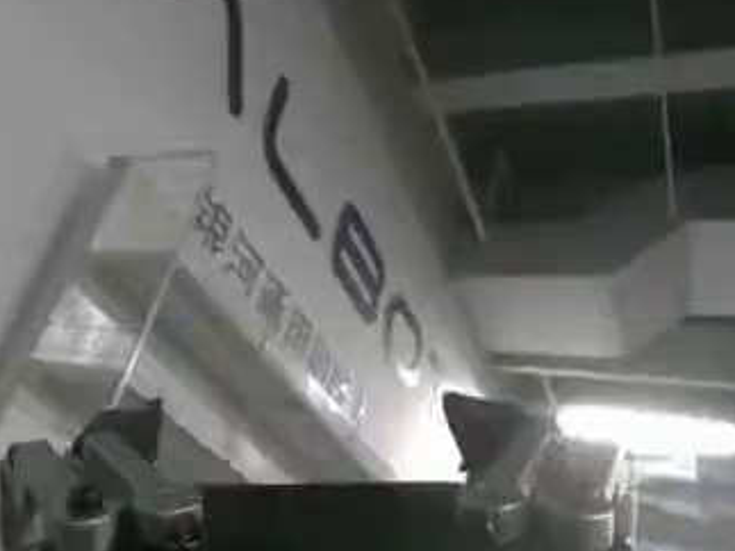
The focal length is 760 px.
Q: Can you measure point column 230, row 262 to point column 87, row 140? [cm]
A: 85 centimeters.
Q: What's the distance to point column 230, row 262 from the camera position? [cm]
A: 278 centimeters.
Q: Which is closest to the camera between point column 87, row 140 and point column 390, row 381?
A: Point column 87, row 140.
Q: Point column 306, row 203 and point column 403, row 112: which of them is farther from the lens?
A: Point column 403, row 112.
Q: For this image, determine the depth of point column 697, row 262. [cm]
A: 531 centimeters.
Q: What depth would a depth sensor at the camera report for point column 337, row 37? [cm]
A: 356 centimeters.
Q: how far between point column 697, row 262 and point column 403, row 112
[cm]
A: 233 centimeters.
